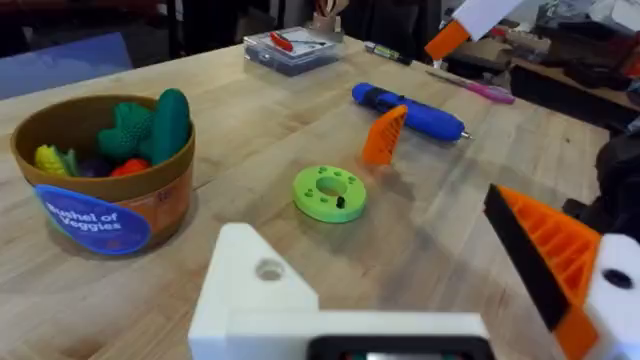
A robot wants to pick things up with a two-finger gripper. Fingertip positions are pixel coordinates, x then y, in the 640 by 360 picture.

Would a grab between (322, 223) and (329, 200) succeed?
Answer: Yes

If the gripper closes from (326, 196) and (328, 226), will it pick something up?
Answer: Yes

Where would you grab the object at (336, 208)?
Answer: [[319, 231], [328, 191]]

